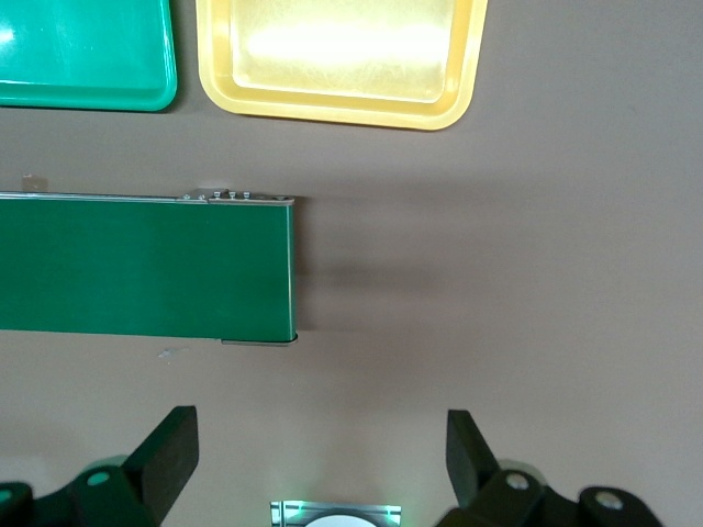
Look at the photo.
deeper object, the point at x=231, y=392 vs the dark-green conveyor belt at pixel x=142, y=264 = The point at x=231, y=392.
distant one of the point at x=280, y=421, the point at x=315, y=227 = The point at x=280, y=421.
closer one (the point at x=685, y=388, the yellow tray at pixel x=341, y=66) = The yellow tray at pixel x=341, y=66.
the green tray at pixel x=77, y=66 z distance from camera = 0.44 metres.
